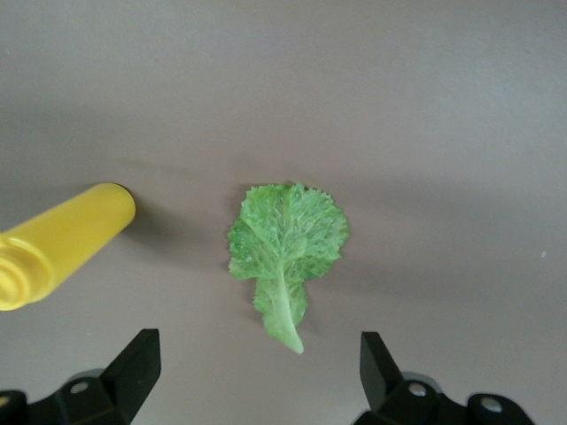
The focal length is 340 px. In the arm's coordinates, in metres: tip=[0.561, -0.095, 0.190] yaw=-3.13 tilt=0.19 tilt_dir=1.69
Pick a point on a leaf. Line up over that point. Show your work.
Leaf: pixel (288, 234)
Going straight down, the gripper lands at: (268, 223)
Error right in the picture ~ 0.019 m
Error up in the picture ~ -0.012 m
Picture right, in the arm's axes = (cos(yaw), sin(yaw)) = (cos(-3.13), sin(-3.13)) = (-1.000, -0.012)
Picture up, in the arm's axes = (-sin(yaw), cos(yaw)) = (0.012, -1.000)
Move = error right * picture right + error up * picture up = 0.019 * (-1.000, -0.012) + (-0.012) * (0.012, -1.000) = (-0.019, 0.012) m
New position = tip + move = (0.561, -0.095) + (-0.019, 0.012) = (0.542, -0.083) m
Distance to move = sqrt((-0.019)**2 + 0.012**2) = 0.022 m
Lined up before the move (within 0.02 m)? 0.022 >= 0.02, so no
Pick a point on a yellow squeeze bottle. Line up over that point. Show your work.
Yellow squeeze bottle: pixel (42, 251)
Going straight down, the gripper lands at: (268, 223)
Error right in the picture ~ -0.139 m
Error up in the picture ~ 0.022 m (as if seen from straight overhead; perspective puts the point's pixel below the landing spot)
Picture right, in the arm's axes = (cos(yaw), sin(yaw)) = (cos(-3.13), sin(-3.13)) = (-1.000, -0.012)
Picture up, in the arm's axes = (-sin(yaw), cos(yaw)) = (0.012, -1.000)
Move = error right * picture right + error up * picture up = -0.139 * (-1.000, -0.012) + 0.022 * (0.012, -1.000) = (0.139, -0.020) m
New position = tip + move = (0.561, -0.095) + (0.139, -0.020) = (0.700, -0.115) m
Distance to move = sqrt(0.139**2 + (-0.020)**2) = 0.140 m
Lined up before the move (within 0.02 m)? 0.140 >= 0.02, so no
